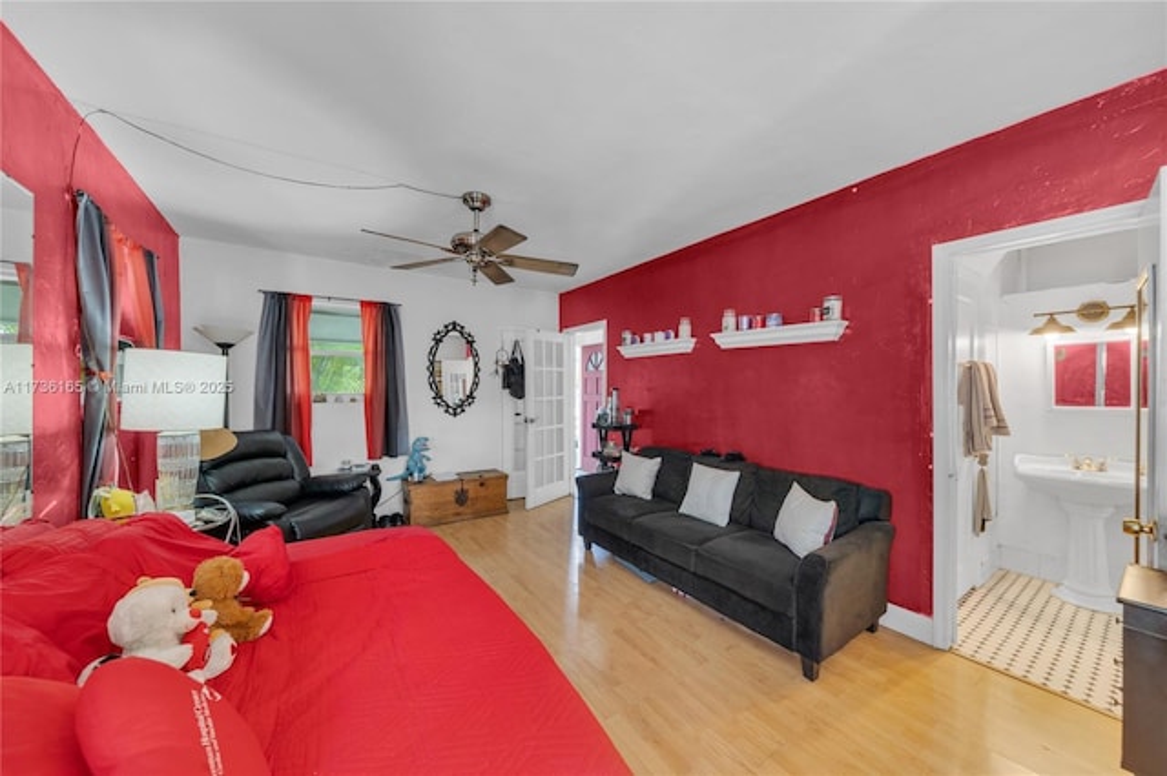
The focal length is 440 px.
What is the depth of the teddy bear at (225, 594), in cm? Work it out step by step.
Edge pixels: (205, 559), (253, 641)
True size ≈ 28.5 cm
Apparent size = √((253 - 205)² + (641 - 559)²) = 95 px
Depth = focal length × true size / apparent size = 440 × 28.5 / 95 = 132.0 cm
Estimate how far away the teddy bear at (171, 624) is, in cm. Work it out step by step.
Edge pixels: (107, 619), (235, 659)
True size ≈ 32.4 cm
Apparent size = √((235 - 107)² + (659 - 619)²) = 134 px
Depth = focal length × true size / apparent size = 440 × 32.4 / 134 = 106.4 cm
